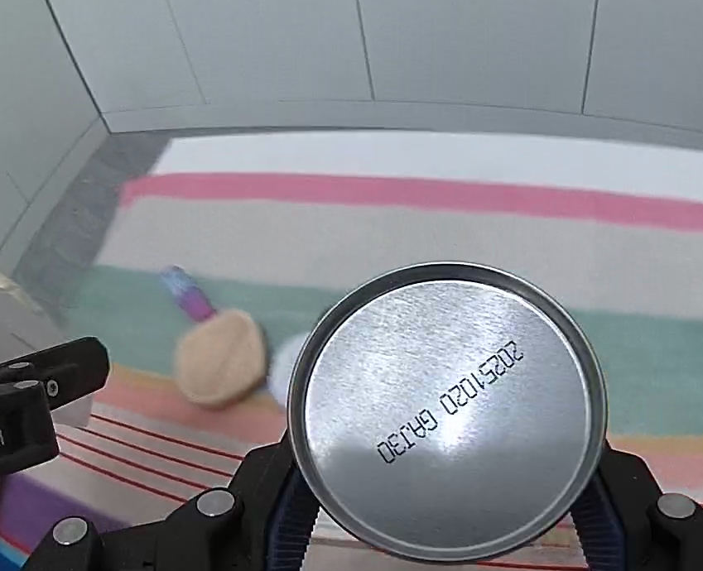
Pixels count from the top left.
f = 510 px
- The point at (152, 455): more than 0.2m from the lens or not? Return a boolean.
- true
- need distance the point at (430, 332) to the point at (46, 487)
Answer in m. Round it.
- About 0.35m, straight-line.
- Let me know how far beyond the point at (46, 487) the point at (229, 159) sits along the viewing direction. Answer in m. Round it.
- About 0.16m further away.
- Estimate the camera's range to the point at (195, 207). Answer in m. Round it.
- The depth is 0.44m.
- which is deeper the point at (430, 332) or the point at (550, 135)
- The point at (550, 135) is farther.
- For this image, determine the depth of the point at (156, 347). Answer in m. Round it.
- That's 0.36m.
